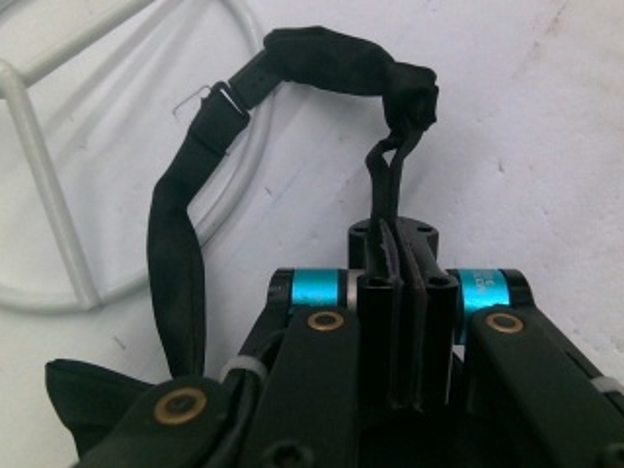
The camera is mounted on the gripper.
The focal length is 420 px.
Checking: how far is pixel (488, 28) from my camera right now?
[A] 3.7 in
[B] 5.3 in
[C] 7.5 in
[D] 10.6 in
[B]
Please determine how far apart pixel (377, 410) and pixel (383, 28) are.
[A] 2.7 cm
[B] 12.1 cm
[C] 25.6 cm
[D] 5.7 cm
[B]
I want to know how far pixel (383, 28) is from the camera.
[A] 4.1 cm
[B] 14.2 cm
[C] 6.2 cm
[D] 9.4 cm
[B]
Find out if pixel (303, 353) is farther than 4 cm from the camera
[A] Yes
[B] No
[A]
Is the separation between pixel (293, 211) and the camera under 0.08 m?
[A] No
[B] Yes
[A]
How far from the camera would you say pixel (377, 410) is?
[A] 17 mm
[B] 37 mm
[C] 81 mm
[C]
